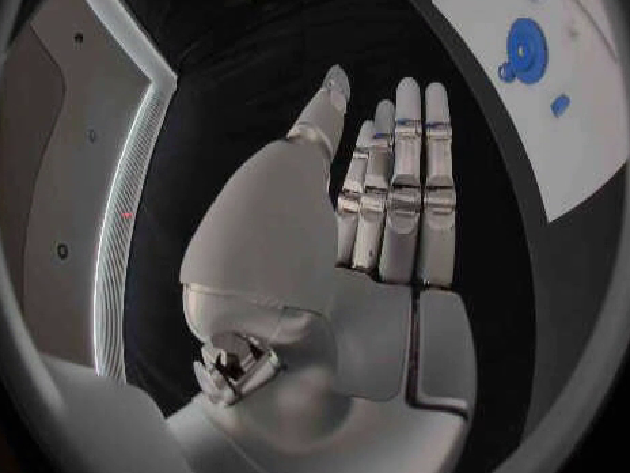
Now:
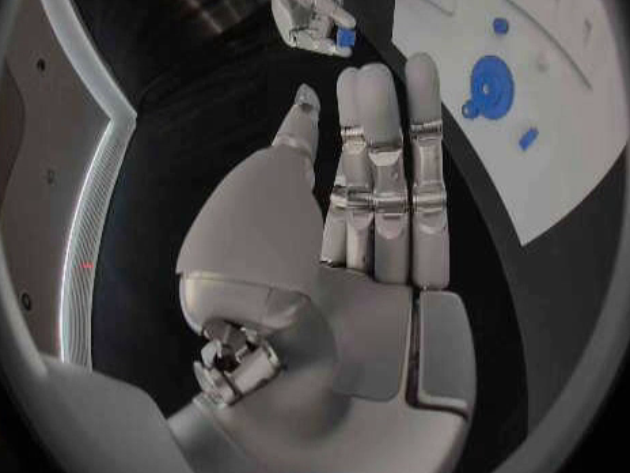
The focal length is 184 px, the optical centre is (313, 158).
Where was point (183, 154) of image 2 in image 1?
[223, 112]
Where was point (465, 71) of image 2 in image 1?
[501, 32]
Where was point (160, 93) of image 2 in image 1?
[199, 57]
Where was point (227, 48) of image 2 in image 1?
[264, 11]
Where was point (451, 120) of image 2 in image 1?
[487, 80]
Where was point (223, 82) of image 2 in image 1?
[261, 44]
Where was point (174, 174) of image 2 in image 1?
[213, 131]
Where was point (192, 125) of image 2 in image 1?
[231, 85]
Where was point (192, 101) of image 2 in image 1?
[230, 63]
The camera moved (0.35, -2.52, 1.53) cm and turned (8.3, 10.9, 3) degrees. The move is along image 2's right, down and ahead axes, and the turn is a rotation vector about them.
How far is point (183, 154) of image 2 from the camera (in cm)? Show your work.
Same point in image 1: (223, 112)
Lens distortion: too large to triangulate
Depth by eye ≈ 85.6 cm
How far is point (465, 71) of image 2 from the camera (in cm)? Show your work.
Same point in image 1: (501, 32)
Lens distortion: too large to triangulate
Depth by eye ≈ 18.8 cm
